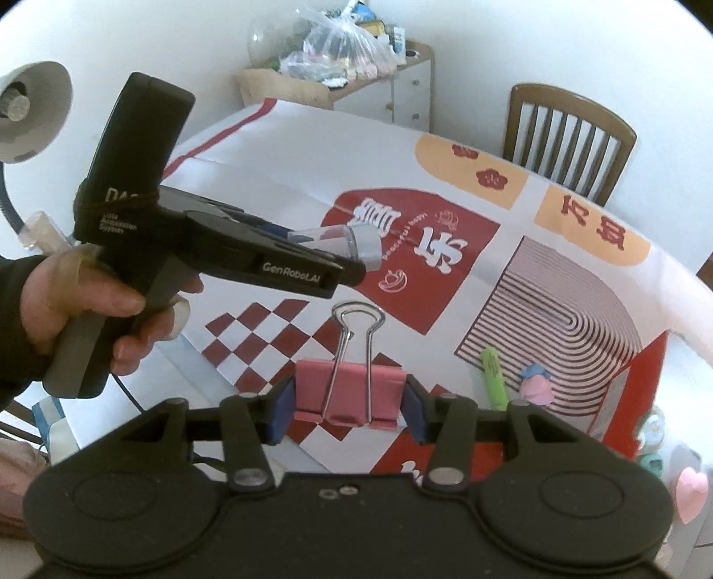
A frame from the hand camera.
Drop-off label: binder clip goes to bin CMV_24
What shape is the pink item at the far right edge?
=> It is heart-shaped.
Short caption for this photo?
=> Two grippers over a patterned tablecloth
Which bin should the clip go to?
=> The clip should go to bin CMV_24.
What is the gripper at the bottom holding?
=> It is holding a pink binder clip with metal handles.
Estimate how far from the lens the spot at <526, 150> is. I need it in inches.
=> 38.2 in.
